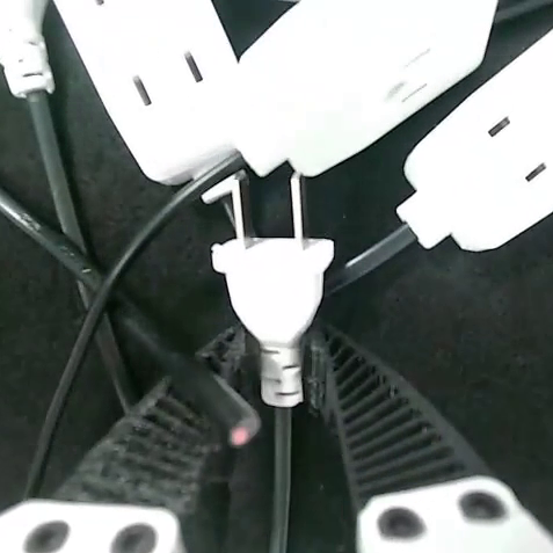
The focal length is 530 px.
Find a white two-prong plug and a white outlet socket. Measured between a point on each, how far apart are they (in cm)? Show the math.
White two-prong plug: pixel (273, 285), depth ~ 10.6 cm
White outlet socket: pixel (358, 70), depth ~ 10.0 cm
Difference across the image ~ 4.4 cm
Depth difference = 10.6 - 10.0 = 0.6 cm
Total distance = sqrt(difference across the image**2 + depth difference**2) = sqrt(4.4**2 + 0.6**2) = 4.4 cm
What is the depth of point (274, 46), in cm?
10.0
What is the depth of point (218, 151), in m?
0.114
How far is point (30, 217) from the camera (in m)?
0.130
